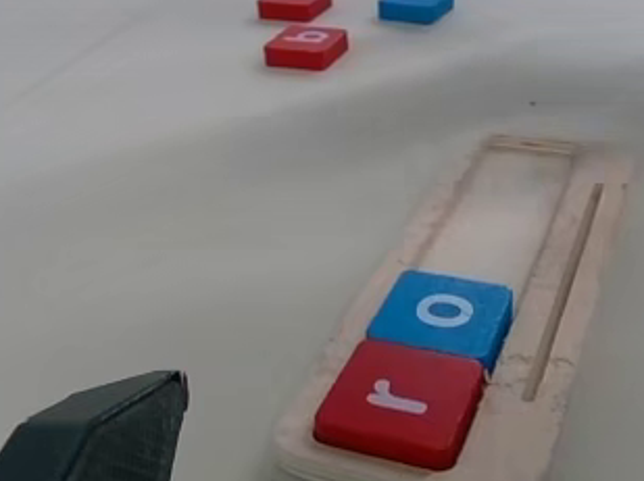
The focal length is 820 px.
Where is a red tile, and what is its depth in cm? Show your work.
Location: (401, 402)
Edges: (333, 386), (471, 419)
Apparent size = sqrt((471 - 333)^2 + (419 - 386)^2) = 142 px
Actual size ≈ 3.0 cm
Distance = focal length * actual size / apparent size = 820 * 3.0 / 142 = 17.3 cm
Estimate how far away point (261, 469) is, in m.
0.174
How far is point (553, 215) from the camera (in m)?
0.243
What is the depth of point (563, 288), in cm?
20.9
